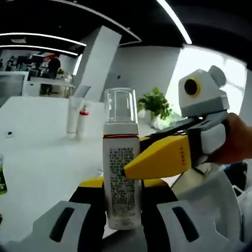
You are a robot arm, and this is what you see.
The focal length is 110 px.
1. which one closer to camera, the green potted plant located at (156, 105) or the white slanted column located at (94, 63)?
The green potted plant
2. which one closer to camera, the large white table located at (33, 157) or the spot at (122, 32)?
The large white table located at (33, 157)
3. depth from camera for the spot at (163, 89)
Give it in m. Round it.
Around 2.48 m
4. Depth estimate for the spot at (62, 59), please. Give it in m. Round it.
Around 4.23 m
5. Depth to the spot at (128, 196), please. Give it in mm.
Around 74 mm
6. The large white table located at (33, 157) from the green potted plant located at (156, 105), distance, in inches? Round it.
Around 42 in
